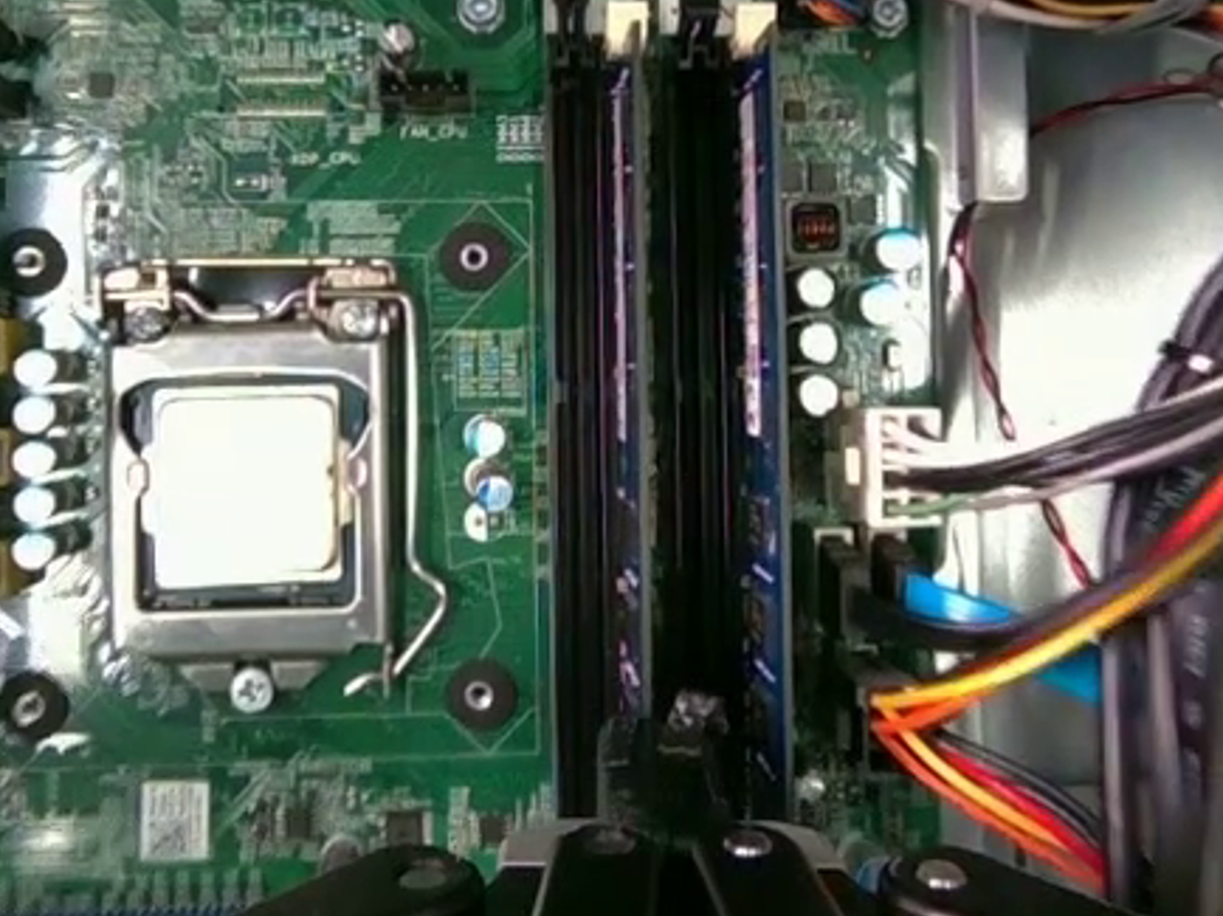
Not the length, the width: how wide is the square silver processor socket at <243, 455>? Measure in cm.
3.1

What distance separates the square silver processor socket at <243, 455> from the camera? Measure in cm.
18.4

